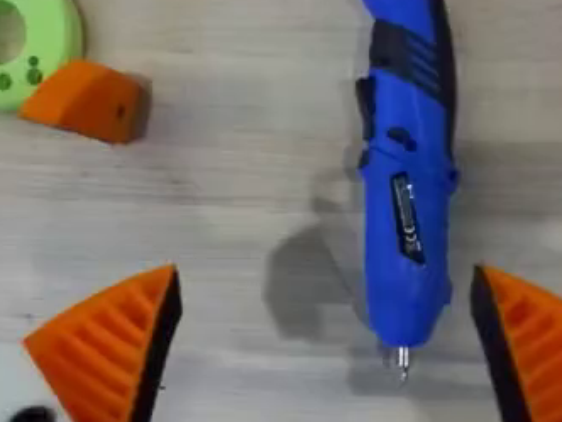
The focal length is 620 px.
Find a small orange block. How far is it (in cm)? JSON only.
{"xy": [87, 99], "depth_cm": 31.2}
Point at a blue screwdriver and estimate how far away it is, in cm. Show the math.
Pixel: (407, 90)
Edges: (363, 177), (456, 177)
Size in the image = 456 - 363 = 93 px
Actual size ≈ 5.1 cm
Distance = focal length · actual size / size in the image = 620 · 5.1 / 93 = 34.0 cm
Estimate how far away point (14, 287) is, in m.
0.392
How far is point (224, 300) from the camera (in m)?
0.384
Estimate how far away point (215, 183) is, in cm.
37.8
